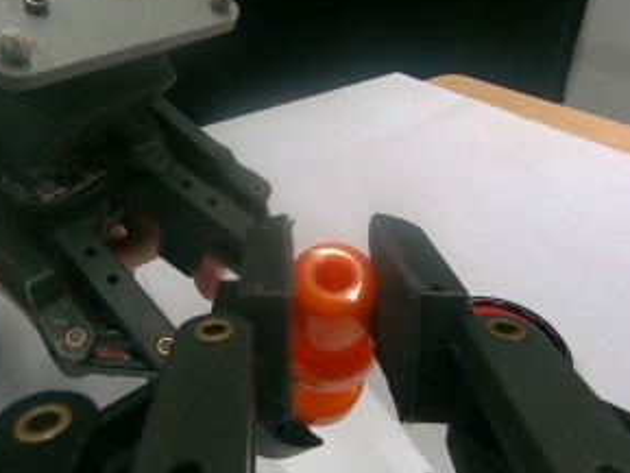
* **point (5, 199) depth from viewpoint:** 120 mm
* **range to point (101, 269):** 124 mm
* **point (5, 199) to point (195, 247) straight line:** 60 mm
